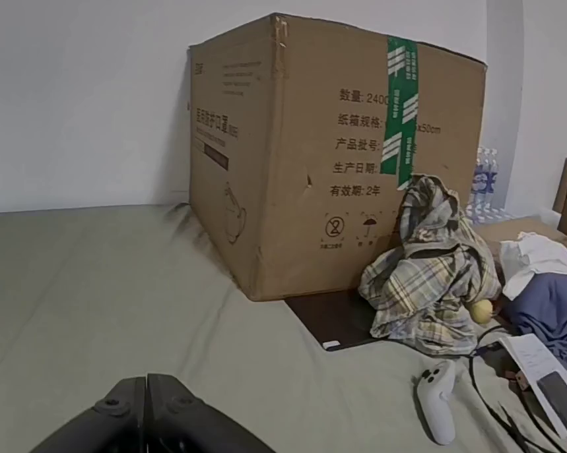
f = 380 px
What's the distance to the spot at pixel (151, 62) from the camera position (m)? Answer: 1.001 metres
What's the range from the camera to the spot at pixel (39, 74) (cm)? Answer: 85.6 centimetres
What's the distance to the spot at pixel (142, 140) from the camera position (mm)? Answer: 1075 millimetres
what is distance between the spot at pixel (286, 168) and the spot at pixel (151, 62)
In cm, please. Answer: 66.4 centimetres
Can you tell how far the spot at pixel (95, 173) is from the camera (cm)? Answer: 103.7 centimetres
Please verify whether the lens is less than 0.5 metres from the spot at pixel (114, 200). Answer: nope
